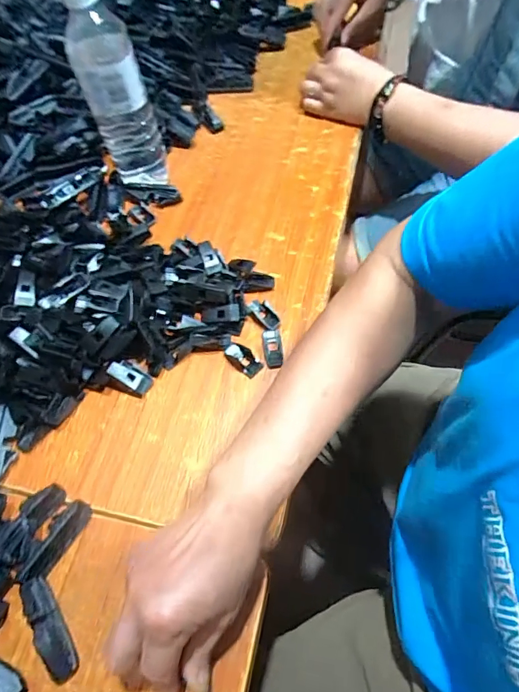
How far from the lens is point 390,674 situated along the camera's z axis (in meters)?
0.380

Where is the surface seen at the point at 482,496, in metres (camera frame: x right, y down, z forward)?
(0.128, 0.086, 0.239)

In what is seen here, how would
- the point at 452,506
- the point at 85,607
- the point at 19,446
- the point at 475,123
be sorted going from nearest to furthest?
1. the point at 452,506
2. the point at 85,607
3. the point at 19,446
4. the point at 475,123

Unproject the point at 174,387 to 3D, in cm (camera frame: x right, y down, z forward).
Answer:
(-8.4, 4.1, 41.6)

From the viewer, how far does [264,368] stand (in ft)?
1.362

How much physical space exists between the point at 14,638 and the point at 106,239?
0.396 metres

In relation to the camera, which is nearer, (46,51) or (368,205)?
(46,51)

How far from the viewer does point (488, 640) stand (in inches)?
9.06

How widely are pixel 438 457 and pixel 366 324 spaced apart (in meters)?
0.111

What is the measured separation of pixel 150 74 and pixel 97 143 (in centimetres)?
17.6

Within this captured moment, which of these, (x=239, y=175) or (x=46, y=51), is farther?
(x=46, y=51)

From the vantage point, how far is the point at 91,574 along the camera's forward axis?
0.337m

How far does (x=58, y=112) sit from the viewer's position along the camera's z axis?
0.597m

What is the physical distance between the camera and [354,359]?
30.1 centimetres

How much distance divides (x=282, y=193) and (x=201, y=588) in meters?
0.456

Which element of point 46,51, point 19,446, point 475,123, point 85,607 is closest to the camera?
point 85,607

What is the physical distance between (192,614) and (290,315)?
11.20 inches

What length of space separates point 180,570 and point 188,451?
5.11 inches

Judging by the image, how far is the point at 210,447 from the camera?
37.9 cm

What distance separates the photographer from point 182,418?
39.9cm

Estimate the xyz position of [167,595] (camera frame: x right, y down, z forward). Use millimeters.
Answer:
(-56, 151, 250)

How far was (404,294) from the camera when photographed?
297mm

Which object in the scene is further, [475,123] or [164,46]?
[164,46]
